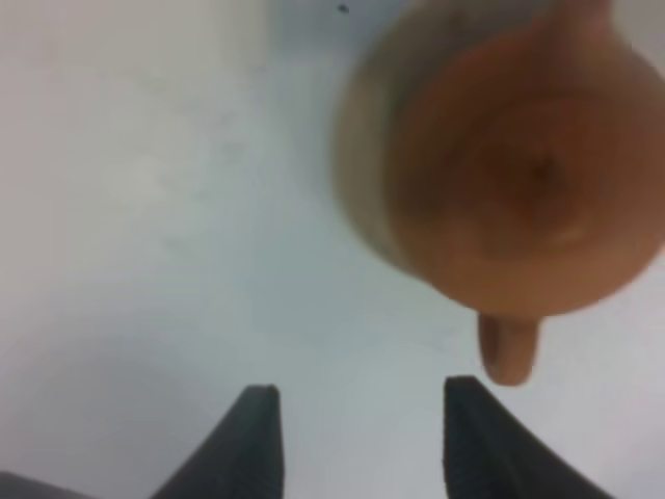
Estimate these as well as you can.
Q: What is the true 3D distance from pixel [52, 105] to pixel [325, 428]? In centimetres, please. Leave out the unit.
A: 17
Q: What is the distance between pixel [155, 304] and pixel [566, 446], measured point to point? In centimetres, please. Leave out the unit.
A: 19
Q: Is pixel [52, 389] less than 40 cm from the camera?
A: yes
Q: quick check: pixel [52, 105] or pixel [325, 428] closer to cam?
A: pixel [52, 105]
